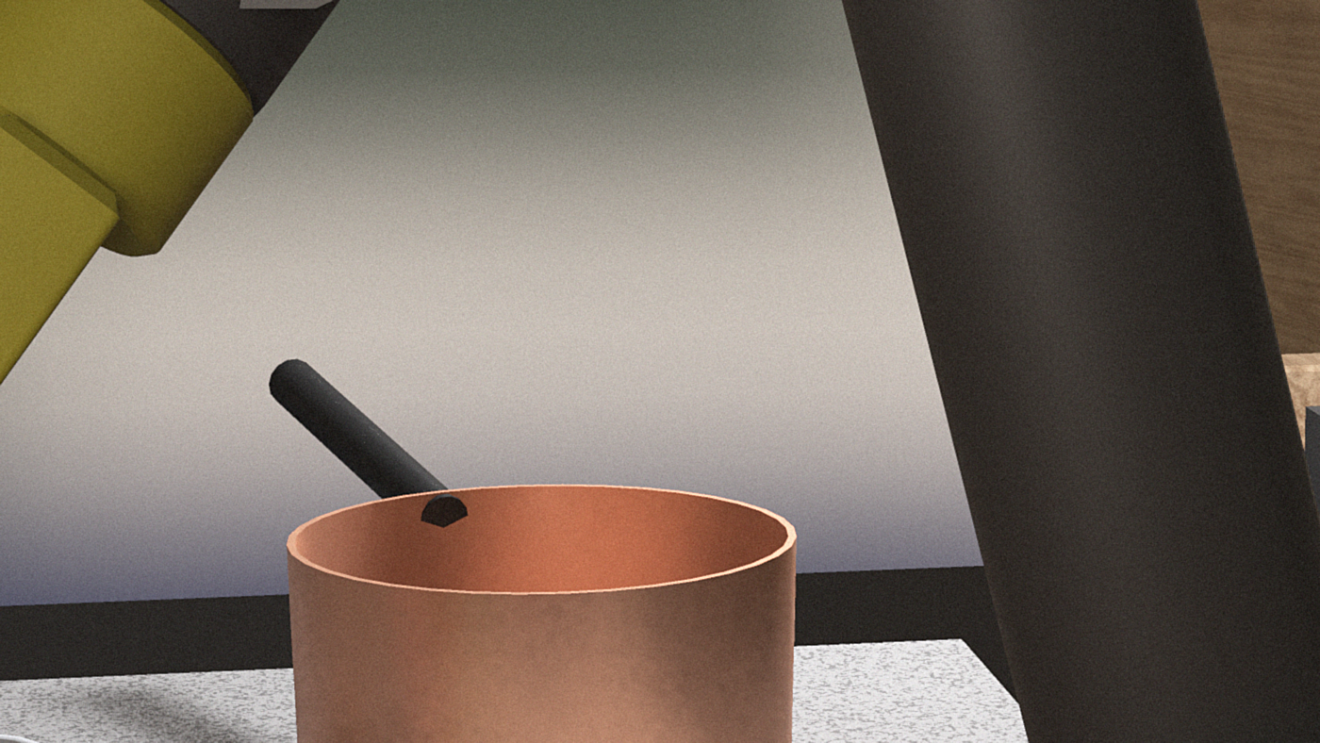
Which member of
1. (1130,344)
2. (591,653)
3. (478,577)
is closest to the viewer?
(1130,344)

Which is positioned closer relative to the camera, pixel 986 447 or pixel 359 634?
pixel 986 447

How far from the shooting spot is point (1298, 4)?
5.657 m

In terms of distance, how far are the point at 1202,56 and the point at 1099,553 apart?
0.107m

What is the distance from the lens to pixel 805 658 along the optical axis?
1888 mm

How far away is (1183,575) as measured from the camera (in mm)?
862

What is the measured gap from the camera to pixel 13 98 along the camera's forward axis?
0.933 meters

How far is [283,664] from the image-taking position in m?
5.441

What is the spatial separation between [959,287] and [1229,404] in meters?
0.062

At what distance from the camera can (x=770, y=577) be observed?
5.161 ft

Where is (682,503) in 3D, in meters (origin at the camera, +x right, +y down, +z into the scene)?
(0.009, 0.055, 1.695)

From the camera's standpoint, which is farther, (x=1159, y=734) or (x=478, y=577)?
(x=478, y=577)

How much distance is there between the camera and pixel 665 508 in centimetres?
170.0

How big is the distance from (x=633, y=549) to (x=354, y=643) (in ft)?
0.629

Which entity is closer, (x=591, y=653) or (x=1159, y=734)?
(x=1159, y=734)

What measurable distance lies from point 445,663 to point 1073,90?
2.371 ft

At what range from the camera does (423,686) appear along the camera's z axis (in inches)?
60.43

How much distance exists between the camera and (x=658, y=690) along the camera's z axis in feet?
5.042

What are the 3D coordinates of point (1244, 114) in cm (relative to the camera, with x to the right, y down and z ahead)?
(82.4, -36.2, 580.3)

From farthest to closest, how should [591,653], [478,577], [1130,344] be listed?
[478,577] → [591,653] → [1130,344]

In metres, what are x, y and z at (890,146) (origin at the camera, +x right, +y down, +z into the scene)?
(0.049, -0.048, 0.873)

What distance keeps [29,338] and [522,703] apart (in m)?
0.630

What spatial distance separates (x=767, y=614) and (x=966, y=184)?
73.1 cm
